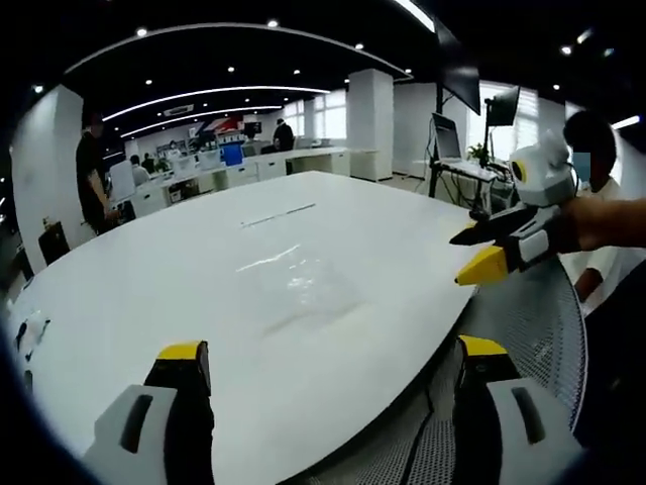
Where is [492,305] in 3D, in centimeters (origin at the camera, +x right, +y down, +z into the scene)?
(27.0, 10.3, 26.6)

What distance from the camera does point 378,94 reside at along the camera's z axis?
12.254 feet

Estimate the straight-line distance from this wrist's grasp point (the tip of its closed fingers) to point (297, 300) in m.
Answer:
0.227

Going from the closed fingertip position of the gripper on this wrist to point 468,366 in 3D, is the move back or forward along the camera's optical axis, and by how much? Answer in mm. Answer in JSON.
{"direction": "back", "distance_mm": 58}

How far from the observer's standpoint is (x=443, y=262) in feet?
1.383

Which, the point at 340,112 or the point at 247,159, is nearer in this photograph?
the point at 247,159

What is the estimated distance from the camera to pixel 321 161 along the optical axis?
3.276 meters

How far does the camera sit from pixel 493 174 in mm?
862

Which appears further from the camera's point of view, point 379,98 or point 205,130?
point 205,130

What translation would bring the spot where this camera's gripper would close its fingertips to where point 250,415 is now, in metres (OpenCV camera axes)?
(-0.083, 0.139, 0.042)

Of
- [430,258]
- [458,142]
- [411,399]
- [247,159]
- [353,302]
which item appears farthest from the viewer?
[247,159]

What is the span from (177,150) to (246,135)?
1917 millimetres

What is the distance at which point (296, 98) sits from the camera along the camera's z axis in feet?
19.083

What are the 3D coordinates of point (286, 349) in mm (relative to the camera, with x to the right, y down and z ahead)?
(-57, 141, 256)

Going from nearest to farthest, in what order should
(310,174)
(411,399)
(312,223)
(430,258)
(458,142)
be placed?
(411,399)
(430,258)
(312,223)
(458,142)
(310,174)

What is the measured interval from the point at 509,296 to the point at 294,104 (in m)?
7.372

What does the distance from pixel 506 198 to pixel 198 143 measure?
654.9cm

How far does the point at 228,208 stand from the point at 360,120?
4.449 meters

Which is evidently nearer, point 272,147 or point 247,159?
point 247,159

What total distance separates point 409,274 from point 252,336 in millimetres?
300

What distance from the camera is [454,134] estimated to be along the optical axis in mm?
946

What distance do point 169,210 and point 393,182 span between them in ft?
14.520

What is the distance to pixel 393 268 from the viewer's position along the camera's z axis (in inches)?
16.30

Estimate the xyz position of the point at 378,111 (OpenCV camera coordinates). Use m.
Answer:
(1.064, -2.834, 3.904)

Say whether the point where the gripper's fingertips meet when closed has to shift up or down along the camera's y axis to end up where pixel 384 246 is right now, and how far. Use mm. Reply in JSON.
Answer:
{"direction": "up", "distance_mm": 44}

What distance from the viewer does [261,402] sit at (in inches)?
7.23

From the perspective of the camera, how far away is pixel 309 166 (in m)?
3.440
